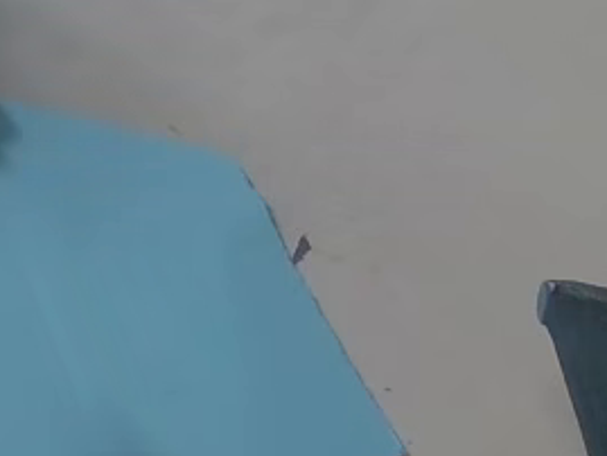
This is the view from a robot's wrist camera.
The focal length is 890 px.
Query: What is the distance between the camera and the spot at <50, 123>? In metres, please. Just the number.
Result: 0.195
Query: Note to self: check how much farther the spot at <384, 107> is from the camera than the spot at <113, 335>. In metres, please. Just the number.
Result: 0.029
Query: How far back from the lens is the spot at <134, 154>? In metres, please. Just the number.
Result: 0.185
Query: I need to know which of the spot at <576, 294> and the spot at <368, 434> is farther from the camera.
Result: spot at <368, 434>
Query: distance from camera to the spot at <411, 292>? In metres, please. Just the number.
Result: 0.163
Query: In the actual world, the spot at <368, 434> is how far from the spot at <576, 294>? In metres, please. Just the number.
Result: 0.055
